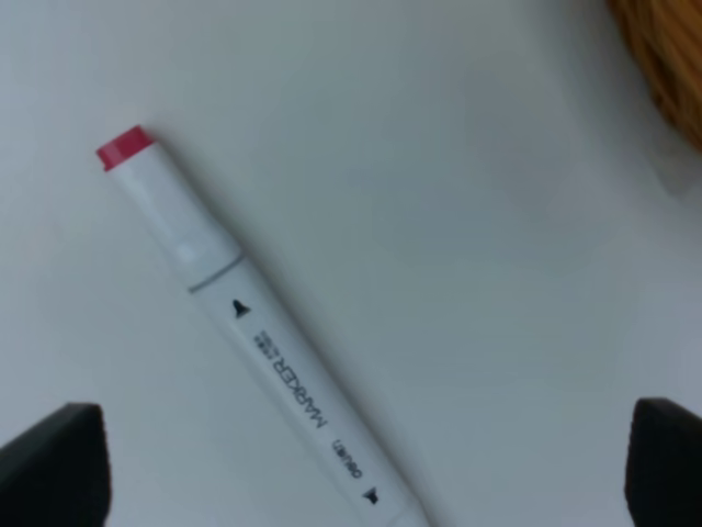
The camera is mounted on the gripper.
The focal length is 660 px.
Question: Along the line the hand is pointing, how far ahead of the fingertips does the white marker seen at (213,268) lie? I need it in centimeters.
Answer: Around 4.3 centimeters forward.

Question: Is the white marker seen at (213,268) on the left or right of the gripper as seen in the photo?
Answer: That's left.

